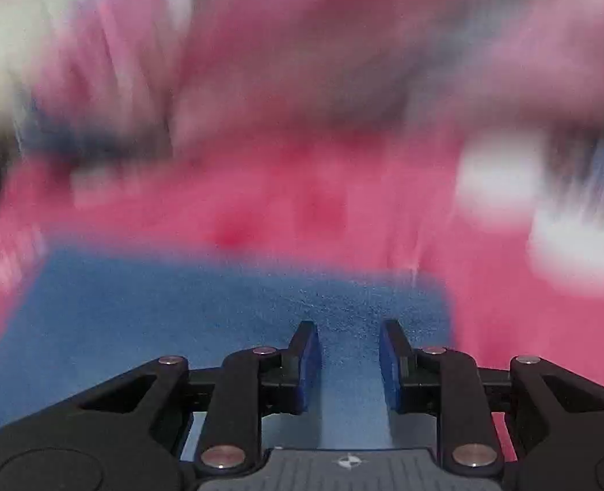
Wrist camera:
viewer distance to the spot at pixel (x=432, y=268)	23 centimeters
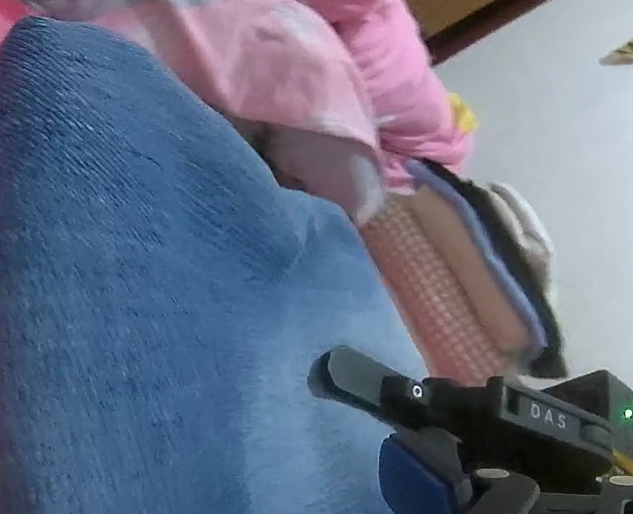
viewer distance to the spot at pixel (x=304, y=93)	56 centimeters
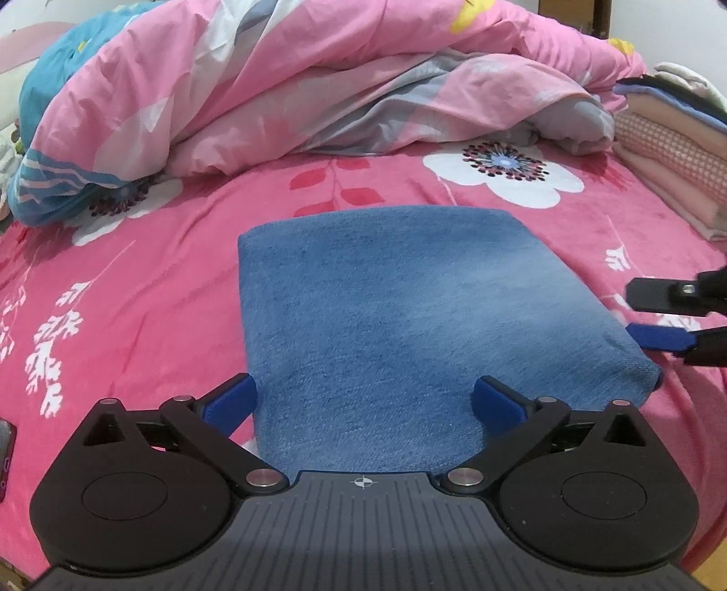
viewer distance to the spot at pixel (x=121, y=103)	28 centimeters
